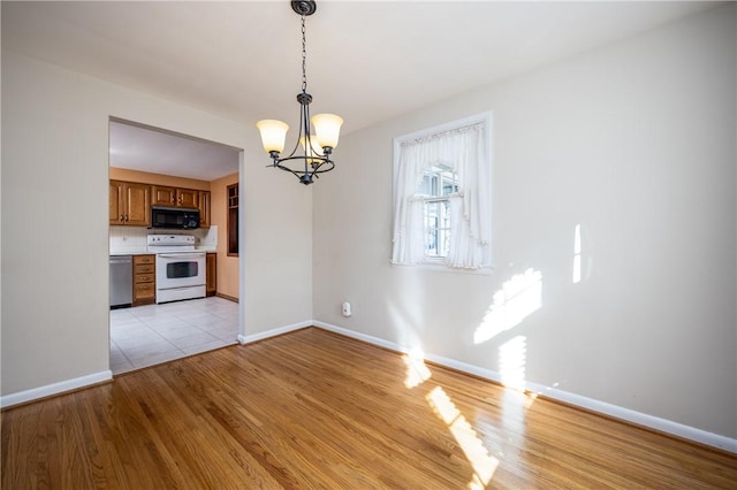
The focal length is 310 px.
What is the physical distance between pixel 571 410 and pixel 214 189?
7.06 metres

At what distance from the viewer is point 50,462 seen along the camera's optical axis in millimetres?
1661

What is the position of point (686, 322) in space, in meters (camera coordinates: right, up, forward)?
(1.96, -0.48, 1.88)

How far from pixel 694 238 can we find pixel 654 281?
32 centimetres

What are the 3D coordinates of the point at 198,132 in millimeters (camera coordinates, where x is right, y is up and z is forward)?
(-1766, 1167, 3176)

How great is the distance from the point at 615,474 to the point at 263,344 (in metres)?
3.18

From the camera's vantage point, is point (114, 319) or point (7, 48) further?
point (114, 319)

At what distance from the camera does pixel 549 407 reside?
2.23 metres

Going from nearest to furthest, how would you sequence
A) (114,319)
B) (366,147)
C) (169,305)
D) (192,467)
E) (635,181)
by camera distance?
(192,467)
(635,181)
(366,147)
(114,319)
(169,305)

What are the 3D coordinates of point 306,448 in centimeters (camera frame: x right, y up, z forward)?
(-36, -119, 179)

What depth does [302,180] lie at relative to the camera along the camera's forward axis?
2.03 meters

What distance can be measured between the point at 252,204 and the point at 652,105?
3.63m

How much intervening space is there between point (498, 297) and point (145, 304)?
6170mm

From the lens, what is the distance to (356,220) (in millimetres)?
3738

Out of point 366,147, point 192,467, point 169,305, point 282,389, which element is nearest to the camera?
point 192,467

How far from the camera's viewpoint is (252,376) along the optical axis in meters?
2.72

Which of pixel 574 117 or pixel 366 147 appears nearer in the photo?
pixel 574 117

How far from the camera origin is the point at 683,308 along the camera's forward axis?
1885 mm

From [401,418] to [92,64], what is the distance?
3.52 m

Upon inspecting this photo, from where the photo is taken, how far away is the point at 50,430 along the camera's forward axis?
194 cm

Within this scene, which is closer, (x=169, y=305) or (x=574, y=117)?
(x=574, y=117)

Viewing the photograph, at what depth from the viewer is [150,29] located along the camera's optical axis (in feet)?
6.48

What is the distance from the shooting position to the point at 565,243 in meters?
2.28
